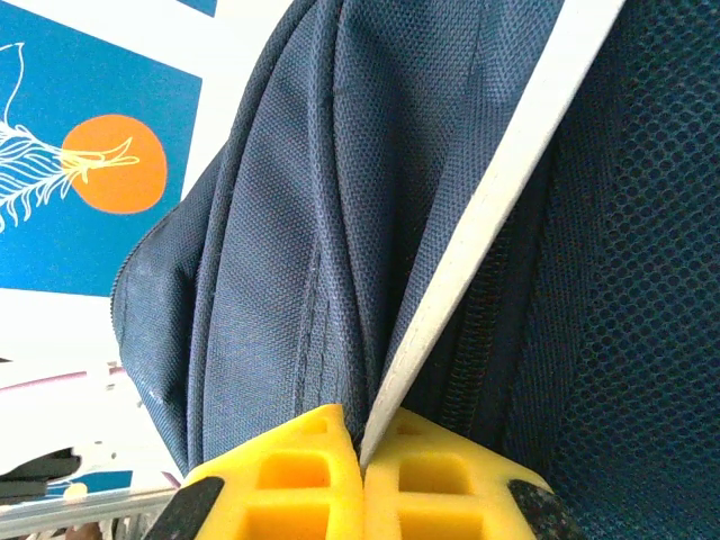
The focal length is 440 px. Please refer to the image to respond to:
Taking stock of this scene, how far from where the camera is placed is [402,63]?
9.1 cm

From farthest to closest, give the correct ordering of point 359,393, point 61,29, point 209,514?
1. point 61,29
2. point 359,393
3. point 209,514

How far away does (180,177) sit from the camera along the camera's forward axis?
0.782m

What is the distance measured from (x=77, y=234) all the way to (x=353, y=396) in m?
0.773

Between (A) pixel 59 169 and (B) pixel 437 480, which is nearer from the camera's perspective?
(B) pixel 437 480

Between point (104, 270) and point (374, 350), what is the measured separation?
0.779 meters

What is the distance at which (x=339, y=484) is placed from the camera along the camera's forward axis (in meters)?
0.061

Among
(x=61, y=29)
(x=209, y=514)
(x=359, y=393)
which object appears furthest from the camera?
(x=61, y=29)

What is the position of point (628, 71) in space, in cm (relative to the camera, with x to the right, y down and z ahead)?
(5.1, -3.7, 8.3)

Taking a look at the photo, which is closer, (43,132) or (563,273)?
(563,273)

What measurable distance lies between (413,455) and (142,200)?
2.600 ft

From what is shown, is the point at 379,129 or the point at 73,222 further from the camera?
the point at 73,222

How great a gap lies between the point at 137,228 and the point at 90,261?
0.091m

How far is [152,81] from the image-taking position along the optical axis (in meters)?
0.736

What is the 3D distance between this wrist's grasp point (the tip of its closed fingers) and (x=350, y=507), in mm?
37

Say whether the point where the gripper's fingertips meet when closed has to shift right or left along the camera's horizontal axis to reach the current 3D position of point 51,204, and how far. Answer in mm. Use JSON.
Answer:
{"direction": "left", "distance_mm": 478}

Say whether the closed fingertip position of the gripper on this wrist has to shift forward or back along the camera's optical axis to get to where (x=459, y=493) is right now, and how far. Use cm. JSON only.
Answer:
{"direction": "back", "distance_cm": 2.4}

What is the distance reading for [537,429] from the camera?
9.2 cm

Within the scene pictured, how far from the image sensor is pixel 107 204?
724mm

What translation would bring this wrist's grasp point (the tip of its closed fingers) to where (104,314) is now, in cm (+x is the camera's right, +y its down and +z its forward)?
(-43.2, 4.5, 65.2)

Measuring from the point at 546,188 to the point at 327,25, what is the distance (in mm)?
56

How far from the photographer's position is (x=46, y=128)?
666mm

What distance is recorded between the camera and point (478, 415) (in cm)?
9.1

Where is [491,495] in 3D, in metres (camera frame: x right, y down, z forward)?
(0.018, 0.031, 0.059)

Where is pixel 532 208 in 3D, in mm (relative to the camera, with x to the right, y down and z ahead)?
(35, -12, 88)

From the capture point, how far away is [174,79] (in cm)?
75.4

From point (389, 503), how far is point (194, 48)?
870 mm
